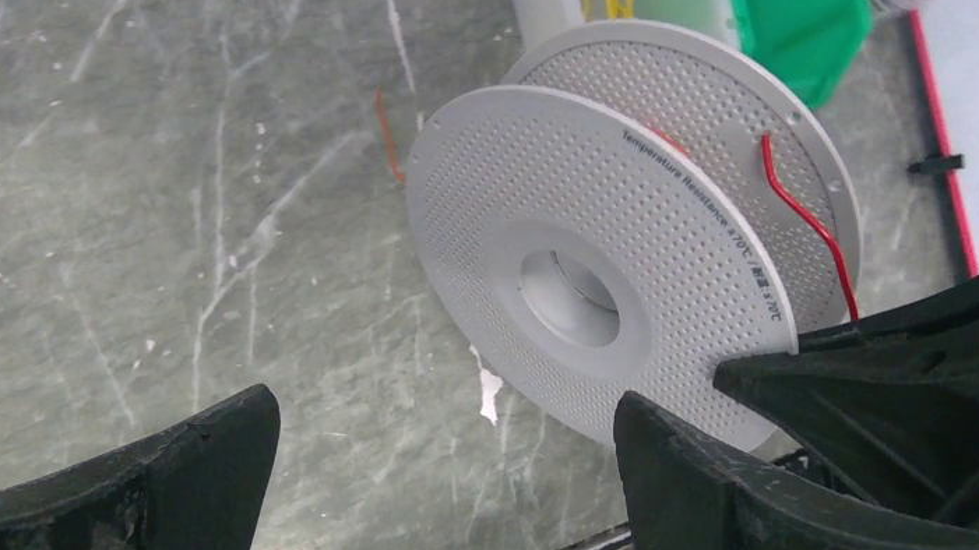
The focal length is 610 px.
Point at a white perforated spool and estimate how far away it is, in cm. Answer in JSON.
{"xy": [542, 176], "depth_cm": 22.7}
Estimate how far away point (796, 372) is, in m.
0.20
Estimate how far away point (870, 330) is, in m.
0.19
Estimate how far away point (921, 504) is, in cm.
18.7
